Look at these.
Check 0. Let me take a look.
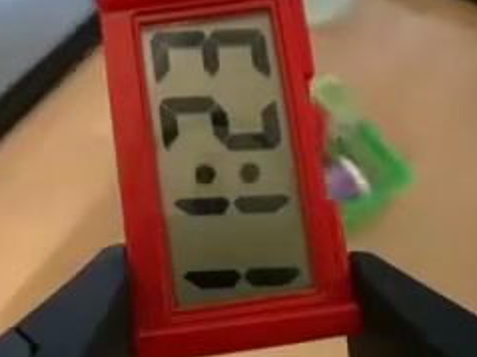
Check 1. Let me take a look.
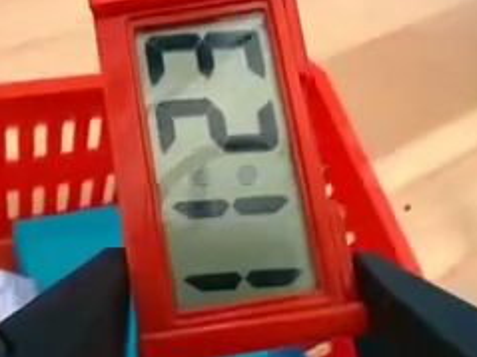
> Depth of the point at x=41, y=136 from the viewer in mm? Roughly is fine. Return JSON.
{"result_mm": 179}
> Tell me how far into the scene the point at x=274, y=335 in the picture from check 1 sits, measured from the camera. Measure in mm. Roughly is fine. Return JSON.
{"result_mm": 95}
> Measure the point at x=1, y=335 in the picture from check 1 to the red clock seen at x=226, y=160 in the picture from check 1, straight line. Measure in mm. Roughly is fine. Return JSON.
{"result_mm": 43}
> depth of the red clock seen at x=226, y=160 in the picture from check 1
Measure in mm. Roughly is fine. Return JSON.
{"result_mm": 100}
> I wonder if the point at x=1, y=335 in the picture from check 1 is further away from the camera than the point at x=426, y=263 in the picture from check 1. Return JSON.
{"result": false}
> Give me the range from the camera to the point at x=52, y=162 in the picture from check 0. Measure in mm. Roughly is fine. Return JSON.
{"result_mm": 497}
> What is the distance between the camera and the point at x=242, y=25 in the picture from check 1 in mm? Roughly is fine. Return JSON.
{"result_mm": 102}
